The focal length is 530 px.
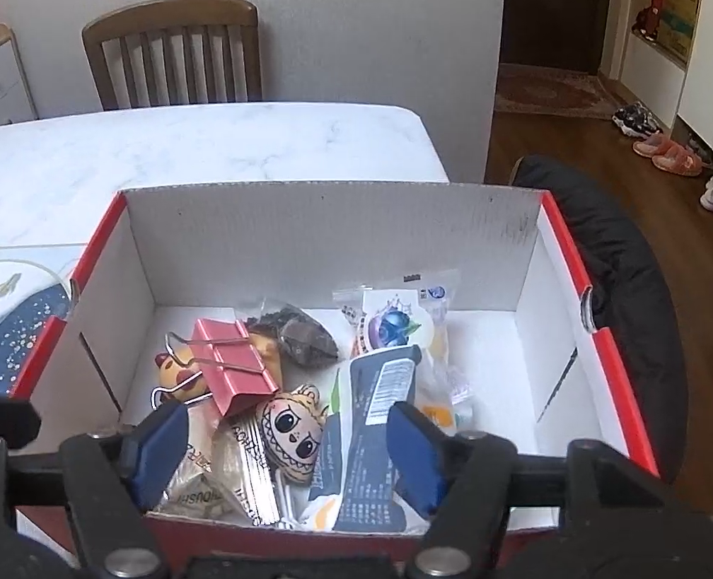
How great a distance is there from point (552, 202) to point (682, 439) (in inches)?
6.61

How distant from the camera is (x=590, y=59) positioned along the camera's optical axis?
262.8 centimetres

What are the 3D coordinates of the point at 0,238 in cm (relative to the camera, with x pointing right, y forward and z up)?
(-36.1, 44.8, 5.3)

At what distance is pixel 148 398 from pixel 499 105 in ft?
7.776

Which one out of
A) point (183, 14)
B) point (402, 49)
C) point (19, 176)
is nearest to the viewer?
point (19, 176)

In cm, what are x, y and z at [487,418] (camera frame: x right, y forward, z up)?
(8.2, 31.5, -8.0)

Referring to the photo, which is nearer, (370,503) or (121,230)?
(370,503)

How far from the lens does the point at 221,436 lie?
0.840 ft

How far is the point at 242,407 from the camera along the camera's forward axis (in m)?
0.265

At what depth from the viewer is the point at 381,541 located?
6.39 inches

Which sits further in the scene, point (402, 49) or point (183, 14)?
point (402, 49)

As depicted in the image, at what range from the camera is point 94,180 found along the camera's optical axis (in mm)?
519

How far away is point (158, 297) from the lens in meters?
0.370

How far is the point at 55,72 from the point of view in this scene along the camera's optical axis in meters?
1.166

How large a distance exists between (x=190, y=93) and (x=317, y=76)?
32.9 cm

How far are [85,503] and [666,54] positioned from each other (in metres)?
2.766

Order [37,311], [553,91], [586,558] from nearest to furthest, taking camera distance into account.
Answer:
1. [586,558]
2. [37,311]
3. [553,91]

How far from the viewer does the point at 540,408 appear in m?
0.307

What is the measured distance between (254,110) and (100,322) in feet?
1.404

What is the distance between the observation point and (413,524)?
0.626 ft

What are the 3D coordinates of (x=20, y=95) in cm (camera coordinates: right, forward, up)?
(-89.9, 115.1, 53.7)

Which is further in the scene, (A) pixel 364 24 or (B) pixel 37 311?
(A) pixel 364 24

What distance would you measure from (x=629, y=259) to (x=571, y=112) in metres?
2.315
